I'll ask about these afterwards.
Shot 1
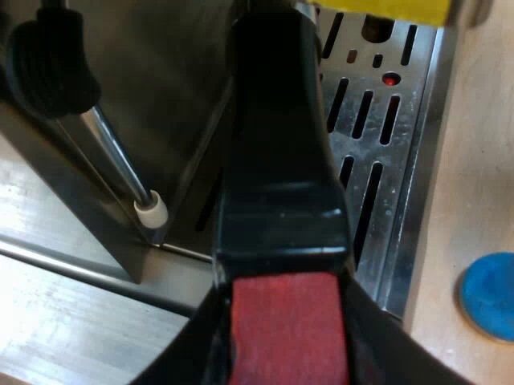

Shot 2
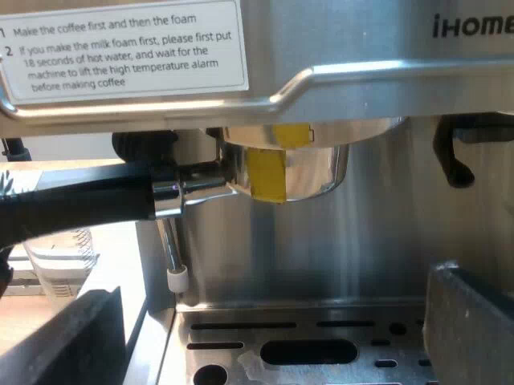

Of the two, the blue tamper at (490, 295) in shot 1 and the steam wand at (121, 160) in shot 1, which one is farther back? For the blue tamper at (490, 295) in shot 1 versus the steam wand at (121, 160) in shot 1, the deeper object is the blue tamper.
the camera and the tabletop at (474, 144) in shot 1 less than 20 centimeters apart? No.
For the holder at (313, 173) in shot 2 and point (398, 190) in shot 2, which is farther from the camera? Of the holder at (313, 173) in shot 2 and point (398, 190) in shot 2, the one with the larger depth is point (398, 190) in shot 2.
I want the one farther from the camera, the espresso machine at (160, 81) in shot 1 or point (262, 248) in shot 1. As for the espresso machine at (160, 81) in shot 1 and point (262, 248) in shot 1, the farther away is the espresso machine at (160, 81) in shot 1.
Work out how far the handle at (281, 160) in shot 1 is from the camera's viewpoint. In camera coordinates, the handle at (281, 160) in shot 1 has a depth of 9.9 centimeters.
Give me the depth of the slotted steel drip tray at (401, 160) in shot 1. The camera is separated from the slotted steel drip tray at (401, 160) in shot 1 by 26.5 centimeters.
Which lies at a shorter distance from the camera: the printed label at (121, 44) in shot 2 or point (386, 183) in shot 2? For the printed label at (121, 44) in shot 2 versus point (386, 183) in shot 2, closer to the camera is the printed label at (121, 44) in shot 2.
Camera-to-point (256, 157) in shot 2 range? The range from the camera to point (256, 157) in shot 2 is 20.3 centimeters.
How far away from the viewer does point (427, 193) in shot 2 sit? The z-distance from the camera to point (427, 193) in shot 2 is 28.5 centimeters.
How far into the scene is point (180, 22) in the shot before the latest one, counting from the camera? The distance between the lens and point (180, 22) in the shot before the latest one is 22.0 centimeters.
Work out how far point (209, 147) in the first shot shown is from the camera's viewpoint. Relative to the camera, point (209, 147) in the first shot shown sits at a depth of 27.6 centimeters.
